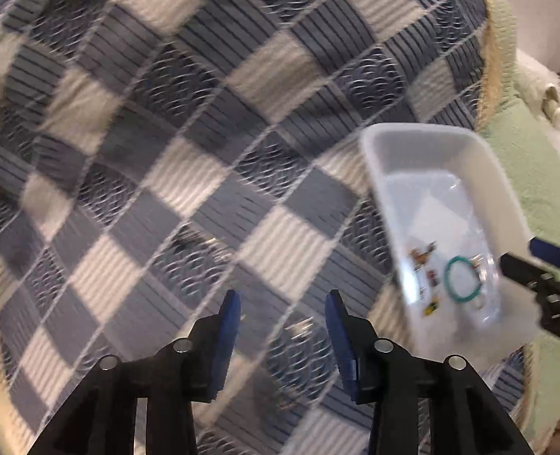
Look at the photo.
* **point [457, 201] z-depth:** 0.31 m.
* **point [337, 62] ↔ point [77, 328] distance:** 0.40 m.
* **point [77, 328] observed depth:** 0.20 m.
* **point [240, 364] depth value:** 0.21 m.
